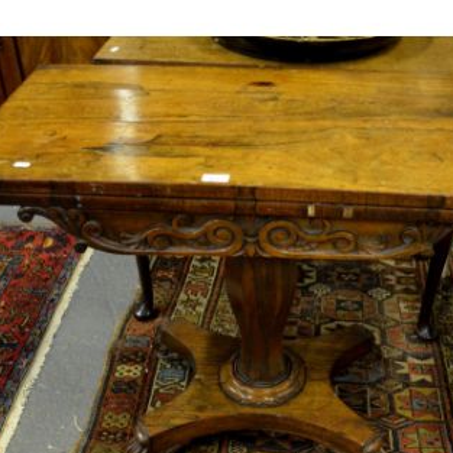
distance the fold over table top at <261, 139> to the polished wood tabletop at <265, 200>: 0.14 m.
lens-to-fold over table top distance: 1.64 m.
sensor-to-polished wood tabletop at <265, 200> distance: 1.54 m.
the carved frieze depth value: 1.59 m.
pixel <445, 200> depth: 1.51 m.
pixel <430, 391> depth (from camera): 2.14 m.
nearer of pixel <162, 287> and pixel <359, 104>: Pixel <359, 104>.
